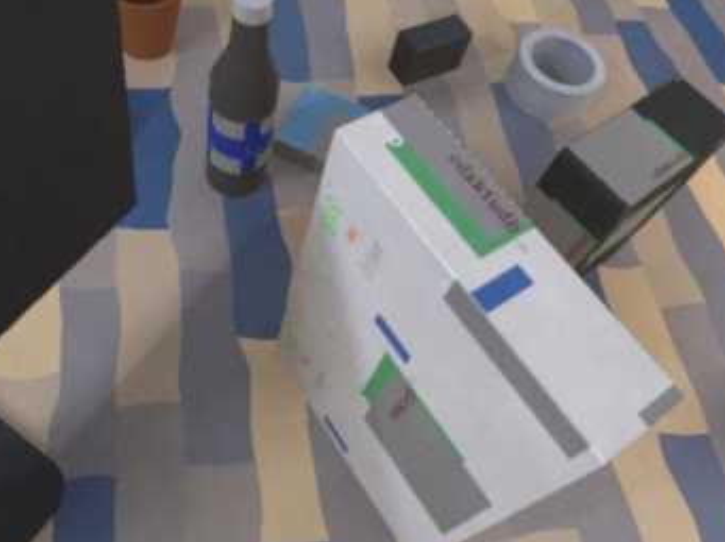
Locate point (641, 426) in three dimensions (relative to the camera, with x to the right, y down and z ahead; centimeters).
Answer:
(11.9, 6.6, 33.6)

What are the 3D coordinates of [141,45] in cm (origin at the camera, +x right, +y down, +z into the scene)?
(-23.3, -23.7, 74.3)

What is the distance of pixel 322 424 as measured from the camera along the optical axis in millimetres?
627

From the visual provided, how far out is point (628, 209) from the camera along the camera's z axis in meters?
0.528

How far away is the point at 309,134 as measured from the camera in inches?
28.82

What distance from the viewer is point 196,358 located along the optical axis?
630 mm

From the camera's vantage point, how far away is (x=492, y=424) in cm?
38.9

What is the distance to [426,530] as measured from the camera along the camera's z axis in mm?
535

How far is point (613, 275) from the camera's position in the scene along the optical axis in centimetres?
75.8

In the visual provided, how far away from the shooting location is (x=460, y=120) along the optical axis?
817 mm

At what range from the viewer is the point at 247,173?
2.229ft

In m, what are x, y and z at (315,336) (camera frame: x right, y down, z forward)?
(-0.035, 0.047, 0.547)
